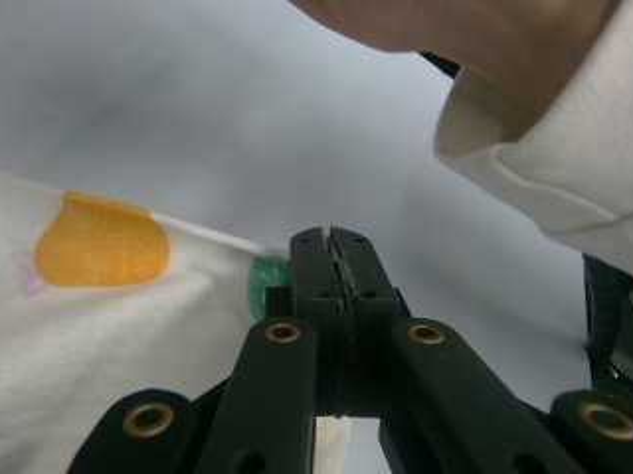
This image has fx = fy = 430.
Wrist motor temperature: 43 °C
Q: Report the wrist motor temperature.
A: The wrist motor temperature is 43 °C.
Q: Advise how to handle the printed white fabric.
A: Pinch it gently by an edge and lift it slowly so that it doesn't snag or bunch up.
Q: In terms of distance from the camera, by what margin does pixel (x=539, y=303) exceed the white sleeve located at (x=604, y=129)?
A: 0.110 metres
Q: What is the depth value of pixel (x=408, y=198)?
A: 0.210 metres
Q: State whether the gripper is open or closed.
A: The gripper is closed.
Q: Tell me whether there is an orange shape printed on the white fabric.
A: Yes, there is.
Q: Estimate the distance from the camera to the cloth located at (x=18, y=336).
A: 0.106 metres
